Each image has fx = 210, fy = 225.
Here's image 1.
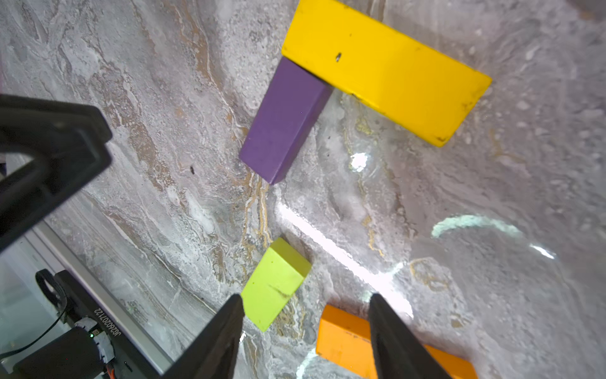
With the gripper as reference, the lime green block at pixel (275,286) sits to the left.
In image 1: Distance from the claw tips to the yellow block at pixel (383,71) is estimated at 10.5 cm.
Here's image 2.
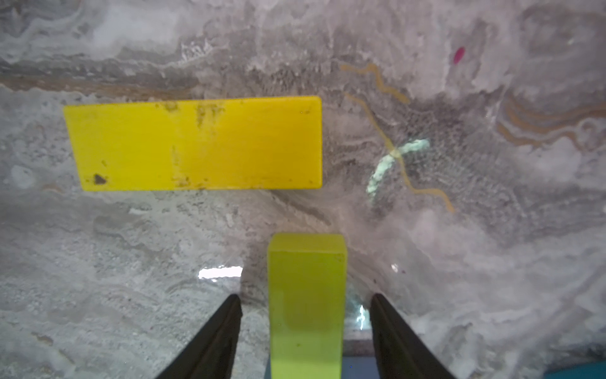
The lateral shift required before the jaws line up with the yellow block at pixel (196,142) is 3.7 cm to the left.
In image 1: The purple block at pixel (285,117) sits 8.9 cm from the gripper's fingertips.
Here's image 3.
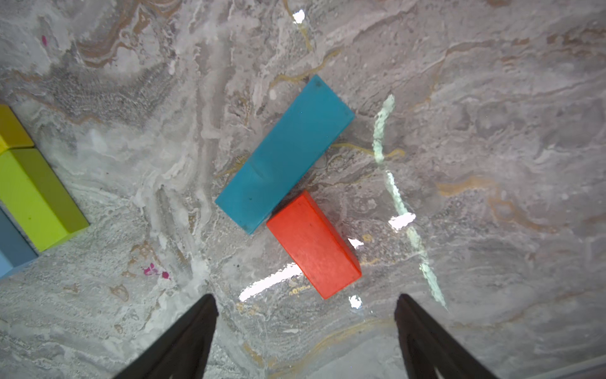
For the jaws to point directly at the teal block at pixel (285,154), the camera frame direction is up.
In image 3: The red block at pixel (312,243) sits 3.8 cm from the gripper's fingertips.
